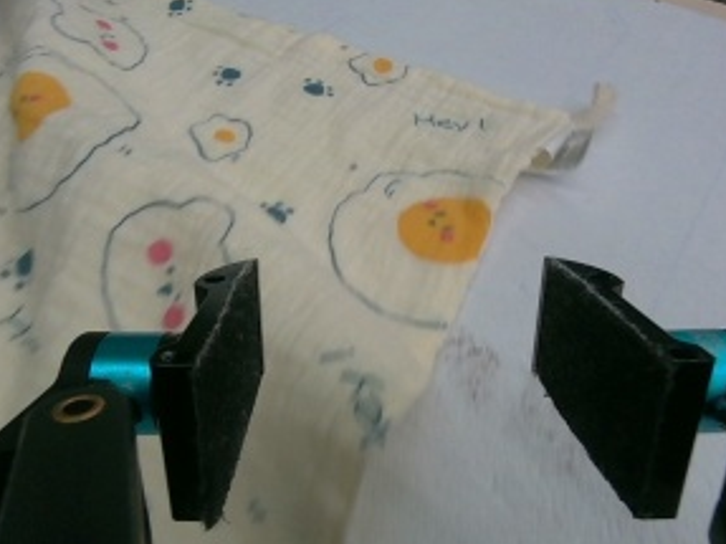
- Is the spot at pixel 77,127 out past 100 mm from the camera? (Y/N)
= Y
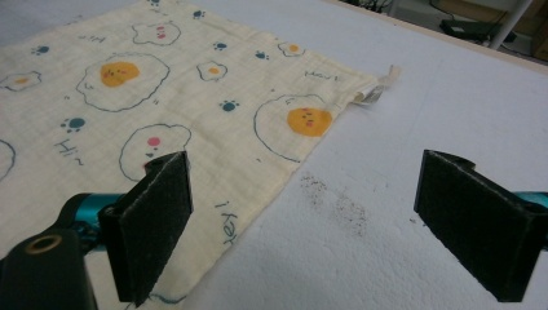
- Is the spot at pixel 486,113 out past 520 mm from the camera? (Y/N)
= N
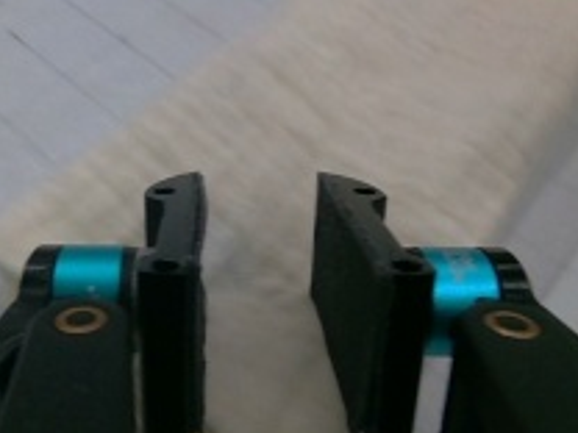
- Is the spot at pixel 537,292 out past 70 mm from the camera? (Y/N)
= Y
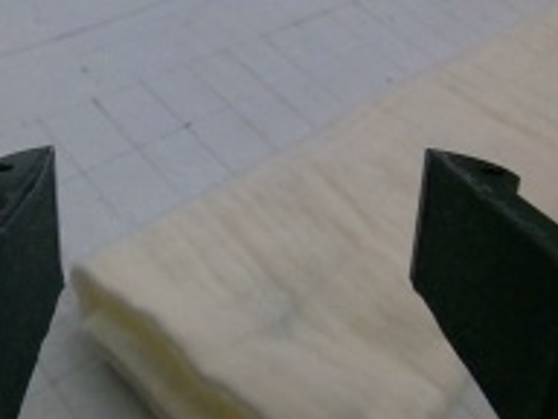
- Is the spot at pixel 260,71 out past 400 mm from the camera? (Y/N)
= N
